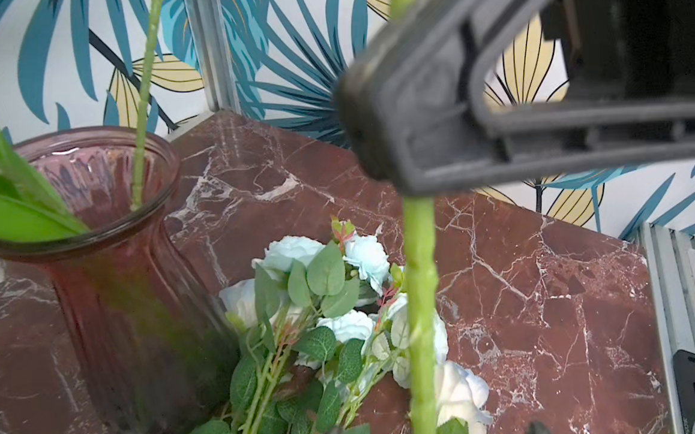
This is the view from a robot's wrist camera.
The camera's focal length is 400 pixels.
Point (637,360) — depth? Round it.

Measured from the camera, point (637,360) is 15 inches away.

hey which is further back, point (127,121) or point (667,350)

Given point (127,121) and point (667,350), the farther one from the lens is point (127,121).

Distance, point (127,121) to point (266,181)? Round it.

The straight-line distance between point (127,121) and point (266,181) is 8 inches.

Is point (27,393) or point (266,181) the nearer one?

Point (27,393) and point (266,181) differ in depth, and the closer of them is point (27,393).

If you measured from the camera, would point (390,362) or point (13,108) be closer?

When point (390,362) and point (13,108) are compared by distance to the camera, the closer is point (390,362).

Give me the direct distance from point (27,393) to point (667,350). Round it.

Measured point to point, point (27,393) and point (667,350) are 24 inches apart.

